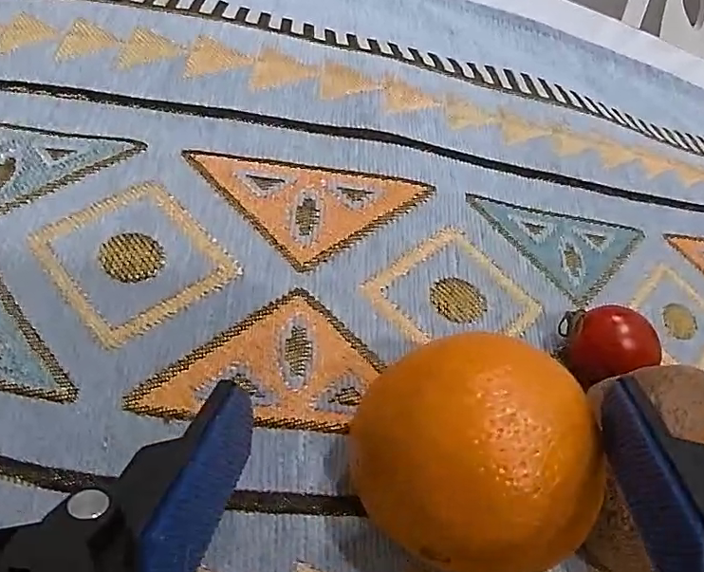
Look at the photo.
what is distance of the surface at (633, 548) to the camera
Answer in centimetres. Round it. Tell me briefly. -> It's 12 centimeters away.
I'm trying to figure out if the surface at (214, 370) or the surface at (322, 192) is closer to the camera. Which? Tell me briefly. -> the surface at (214, 370)
What's the length of the vector from the surface at (322, 192) to the surface at (3, 461), in centimetres? Round it. Tell me briefly. -> Somewhere around 13 centimeters.
Looking at this photo, what's the depth of the surface at (564, 249), in centimetres? Round it. Tell me briefly. -> Maybe 21 centimeters.
Looking at this photo, what's the depth of the surface at (3, 461), in centimetres? Round it. Tell me briefly. -> It's about 12 centimeters away.
How far is the surface at (214, 370) away from the surface at (633, 548), in centimetres? Round it. Tell me briefly. -> Straight line: 12 centimeters.
I'd like the distance from the camera to the surface at (572, 559). Answer in centimetres. Round it. Tell me briefly. -> Roughly 14 centimeters from the viewpoint.
Need depth of the surface at (271, 504) from the camera. Answer in centimetres. Round it. Tell me briefly. -> Close to 13 centimeters.
